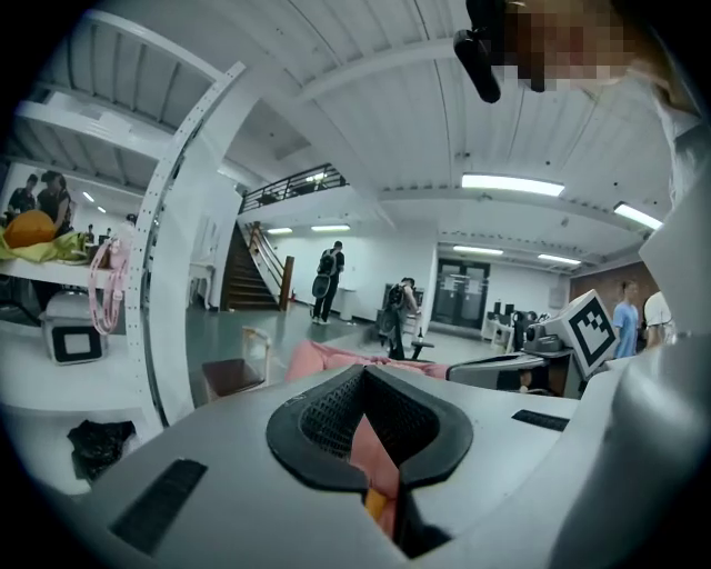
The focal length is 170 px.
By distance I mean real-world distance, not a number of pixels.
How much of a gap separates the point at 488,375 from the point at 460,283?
209.72 inches

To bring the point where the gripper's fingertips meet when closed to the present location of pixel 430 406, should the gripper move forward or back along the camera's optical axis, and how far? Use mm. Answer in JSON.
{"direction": "back", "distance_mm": 53}

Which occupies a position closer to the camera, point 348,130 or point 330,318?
point 348,130

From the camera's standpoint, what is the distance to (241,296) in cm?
298.7

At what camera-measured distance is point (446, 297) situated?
185.23 inches

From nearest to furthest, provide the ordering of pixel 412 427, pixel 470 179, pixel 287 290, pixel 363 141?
pixel 412 427, pixel 470 179, pixel 363 141, pixel 287 290

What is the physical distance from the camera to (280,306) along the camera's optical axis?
11.820 ft

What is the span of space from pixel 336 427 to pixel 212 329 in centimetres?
262.1

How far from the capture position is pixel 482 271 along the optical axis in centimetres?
437.5

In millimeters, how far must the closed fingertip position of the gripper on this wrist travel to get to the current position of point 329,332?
2783

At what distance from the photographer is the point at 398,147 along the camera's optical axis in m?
1.689

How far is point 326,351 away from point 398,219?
12.083ft

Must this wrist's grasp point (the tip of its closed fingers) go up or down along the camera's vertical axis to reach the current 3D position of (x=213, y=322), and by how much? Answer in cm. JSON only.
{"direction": "down", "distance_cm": 51.8}

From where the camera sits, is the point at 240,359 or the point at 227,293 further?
the point at 227,293

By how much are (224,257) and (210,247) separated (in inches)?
13.09

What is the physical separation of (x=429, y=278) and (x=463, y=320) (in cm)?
224.0

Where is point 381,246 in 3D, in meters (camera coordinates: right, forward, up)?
(0.533, 3.885, 0.882)

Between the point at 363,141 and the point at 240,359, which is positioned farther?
the point at 363,141

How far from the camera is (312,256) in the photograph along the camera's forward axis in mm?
4468

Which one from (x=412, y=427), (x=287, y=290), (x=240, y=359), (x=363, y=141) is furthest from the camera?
(x=287, y=290)

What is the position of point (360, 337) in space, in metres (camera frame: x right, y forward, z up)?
(0.029, 3.041, -0.998)

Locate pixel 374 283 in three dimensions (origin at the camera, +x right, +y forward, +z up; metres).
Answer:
(0.367, 3.833, -0.008)

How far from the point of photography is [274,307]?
3546 mm

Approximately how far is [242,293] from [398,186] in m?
3.532

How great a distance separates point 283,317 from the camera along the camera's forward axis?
308.8cm

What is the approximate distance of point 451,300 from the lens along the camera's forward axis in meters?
4.640

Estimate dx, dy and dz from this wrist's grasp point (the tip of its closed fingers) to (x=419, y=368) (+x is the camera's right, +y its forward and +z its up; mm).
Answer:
(227, 485, -277)
